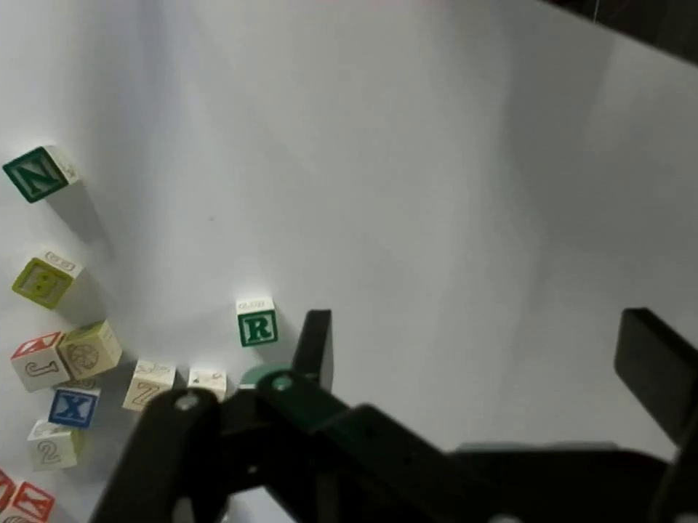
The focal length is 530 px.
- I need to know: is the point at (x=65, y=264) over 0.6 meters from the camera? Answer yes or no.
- No.
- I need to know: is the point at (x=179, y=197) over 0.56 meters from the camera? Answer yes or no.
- No.
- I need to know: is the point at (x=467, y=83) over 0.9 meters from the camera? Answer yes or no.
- No.
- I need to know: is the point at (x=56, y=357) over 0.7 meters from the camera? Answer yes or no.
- No.
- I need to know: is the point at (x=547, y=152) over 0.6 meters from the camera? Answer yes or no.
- No.
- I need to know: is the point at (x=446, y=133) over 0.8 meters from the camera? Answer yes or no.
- No.
